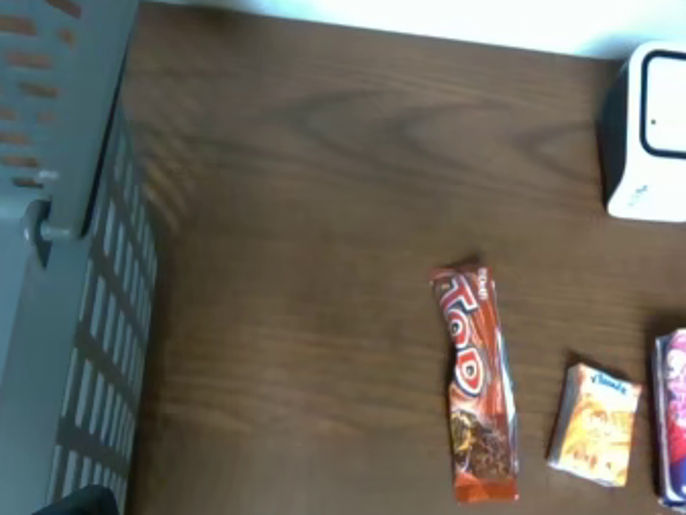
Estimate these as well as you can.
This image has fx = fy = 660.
Query: After rotating the image 180 degrees, does the orange packet located at (595, 424) appear to the left of the bar?
Result: Yes
Query: Looking from the bottom of the picture upward, is the bar seen earlier than the scanner?
Result: Yes
Query: Would denying that the scanner is to the right of the bar be a mistake?
Result: Yes
Query: With y measured downward from the top of the image, whose center has the lower y number, the bar or the scanner?
Result: The scanner
Query: Which side edge, left or right, could the scanner reach only after the longer sideways trip?
Result: Left
